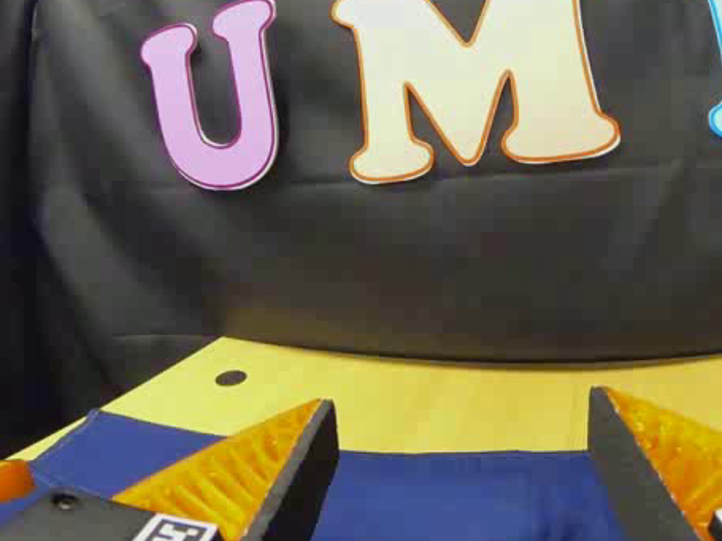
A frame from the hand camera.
Operator: Depth reading at the spot at x=275, y=73? Use centimetres. Leave out the unit.
Robot: 65.8
Operator: Depth reading at the spot at x=418, y=194? Use centimetres. Leave out the unit.
Robot: 64.6
Operator: Depth reading at the spot at x=35, y=259? Use centimetres. Leave out the unit.
Robot: 102.8
Operator: Depth reading at the spot at x=575, y=7? Use centimetres. Leave out the unit.
Robot: 48.5
